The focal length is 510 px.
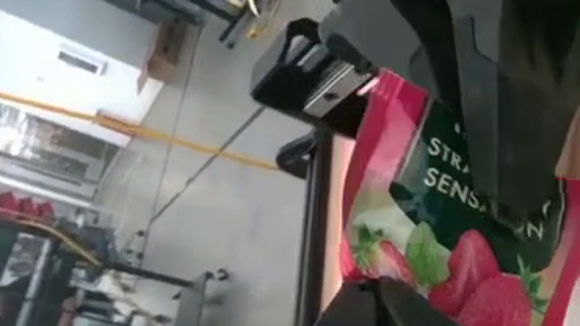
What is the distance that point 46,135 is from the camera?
4819 mm

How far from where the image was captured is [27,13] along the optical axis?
15.833 feet

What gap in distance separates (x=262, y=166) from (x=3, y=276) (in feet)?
4.79

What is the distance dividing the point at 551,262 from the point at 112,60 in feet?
17.62

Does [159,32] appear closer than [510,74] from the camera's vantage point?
No

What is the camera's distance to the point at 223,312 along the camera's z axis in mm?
2973

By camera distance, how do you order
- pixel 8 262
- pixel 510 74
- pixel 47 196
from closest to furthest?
pixel 510 74
pixel 8 262
pixel 47 196

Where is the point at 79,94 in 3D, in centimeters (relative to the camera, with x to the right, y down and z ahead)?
(-203.5, -64.9, 510.9)

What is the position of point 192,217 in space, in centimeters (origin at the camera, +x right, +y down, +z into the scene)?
(-79.7, 45.0, 420.1)

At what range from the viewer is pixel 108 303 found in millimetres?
2764

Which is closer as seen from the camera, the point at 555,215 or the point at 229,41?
the point at 555,215

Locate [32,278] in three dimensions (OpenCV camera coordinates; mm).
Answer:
(-1271, 573, 2539)

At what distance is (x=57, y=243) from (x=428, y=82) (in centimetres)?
285.2

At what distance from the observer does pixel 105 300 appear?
274.9cm

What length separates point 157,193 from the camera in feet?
17.08

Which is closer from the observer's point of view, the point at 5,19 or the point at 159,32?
the point at 5,19

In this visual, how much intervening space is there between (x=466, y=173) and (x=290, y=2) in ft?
13.06

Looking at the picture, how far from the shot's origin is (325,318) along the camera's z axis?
8.1cm

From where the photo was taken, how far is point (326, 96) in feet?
0.66

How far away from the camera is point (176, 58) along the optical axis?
5.48 m

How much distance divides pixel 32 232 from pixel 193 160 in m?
2.13

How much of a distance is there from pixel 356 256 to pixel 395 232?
0.01m

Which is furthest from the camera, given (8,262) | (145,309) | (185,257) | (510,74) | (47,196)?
(47,196)
